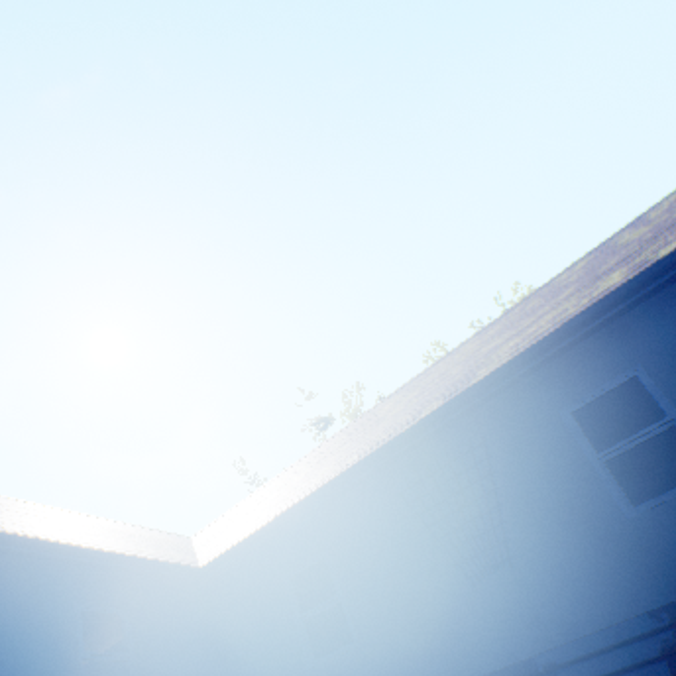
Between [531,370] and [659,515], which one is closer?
[659,515]

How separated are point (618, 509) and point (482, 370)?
285 cm

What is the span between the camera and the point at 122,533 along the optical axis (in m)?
13.7

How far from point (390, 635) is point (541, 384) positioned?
4052 mm

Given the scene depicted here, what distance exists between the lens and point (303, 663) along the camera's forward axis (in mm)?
9279

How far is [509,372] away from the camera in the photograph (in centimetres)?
896

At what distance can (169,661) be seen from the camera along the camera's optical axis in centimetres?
940

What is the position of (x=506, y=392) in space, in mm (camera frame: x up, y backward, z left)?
(-848, -9282, -2242)

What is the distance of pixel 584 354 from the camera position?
8.87 m

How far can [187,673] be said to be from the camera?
31.3ft

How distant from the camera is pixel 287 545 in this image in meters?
10.4

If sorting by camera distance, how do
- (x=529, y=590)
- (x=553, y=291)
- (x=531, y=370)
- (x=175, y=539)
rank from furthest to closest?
(x=175, y=539) > (x=553, y=291) > (x=531, y=370) > (x=529, y=590)

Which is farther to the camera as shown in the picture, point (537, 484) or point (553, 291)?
point (553, 291)

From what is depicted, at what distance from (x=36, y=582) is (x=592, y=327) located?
8496 mm

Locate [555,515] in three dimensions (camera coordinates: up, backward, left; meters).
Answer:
(-2.29, -8.18, -2.64)

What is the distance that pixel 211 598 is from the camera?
35.9ft

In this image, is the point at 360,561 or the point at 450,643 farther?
the point at 360,561

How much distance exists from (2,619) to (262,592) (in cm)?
434

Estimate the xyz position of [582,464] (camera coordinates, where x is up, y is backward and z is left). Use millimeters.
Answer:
(-1653, -8272, -2939)

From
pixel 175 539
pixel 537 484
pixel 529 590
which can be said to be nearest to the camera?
pixel 529 590

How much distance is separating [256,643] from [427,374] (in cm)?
760

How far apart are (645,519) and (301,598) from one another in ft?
45.7

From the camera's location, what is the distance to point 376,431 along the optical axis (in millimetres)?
11921
